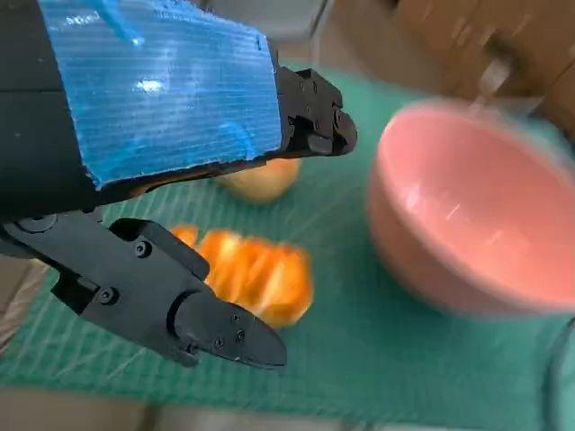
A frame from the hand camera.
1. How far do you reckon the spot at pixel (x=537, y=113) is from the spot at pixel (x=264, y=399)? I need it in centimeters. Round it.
183 centimeters
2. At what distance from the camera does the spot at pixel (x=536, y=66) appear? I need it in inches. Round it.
62 inches
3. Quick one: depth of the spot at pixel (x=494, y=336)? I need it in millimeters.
288 millimeters
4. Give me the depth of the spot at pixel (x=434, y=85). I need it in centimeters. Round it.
190 centimeters
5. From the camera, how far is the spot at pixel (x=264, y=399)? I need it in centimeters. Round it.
22 centimeters
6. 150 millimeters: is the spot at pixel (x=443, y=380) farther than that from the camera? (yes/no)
yes
